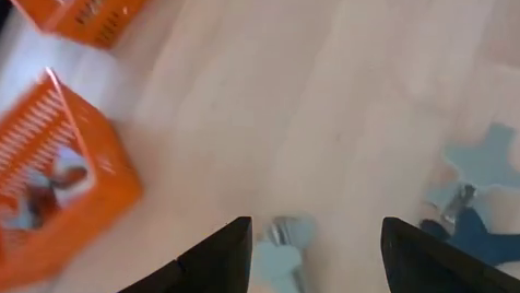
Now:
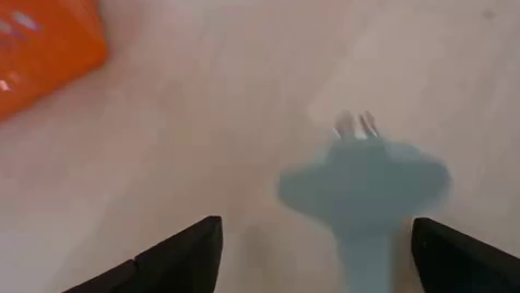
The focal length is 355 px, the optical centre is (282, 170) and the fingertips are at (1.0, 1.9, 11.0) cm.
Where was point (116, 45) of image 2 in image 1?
[146, 182]
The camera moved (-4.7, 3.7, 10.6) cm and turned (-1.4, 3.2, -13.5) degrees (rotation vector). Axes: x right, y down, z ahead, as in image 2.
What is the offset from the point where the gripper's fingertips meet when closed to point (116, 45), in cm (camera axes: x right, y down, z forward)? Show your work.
In image 1: (146, 182)
Lens distortion: small
Without the rotation = (146, 182) rotated by (1.4, -3.2, 13.5) degrees = (125, 138)
Parallax in y = 138 − 45 = 93 px
Pixels from centre = 138 − 170 = -32 px
Depth = (focal length × move down − pixels from centre × move ahead) ÷ parallax = (355 × 3.7 − (-32) × 10.6) ÷ 93 = (1313.5 − (-339.2)) ÷ 93 = 1652.7 ÷ 93 = 17.8 cm
Right of the camera = (x − centre x) × depth ÷ focal length = (116 − 282) × 17.8 ÷ 355 = -8.3 cm
Down from the camera = (y − centre y) × depth ÷ focal length = (45 − 170) × 17.8 ÷ 355 = -6.3 cm
From the fingertips = (right, down, depth) − fingertips = (-8.3, -6.3, 17.8) − (1.0, 1.9, 11.0) = (-9.3, -8.2, 6.8) cm
Between the fingers? no
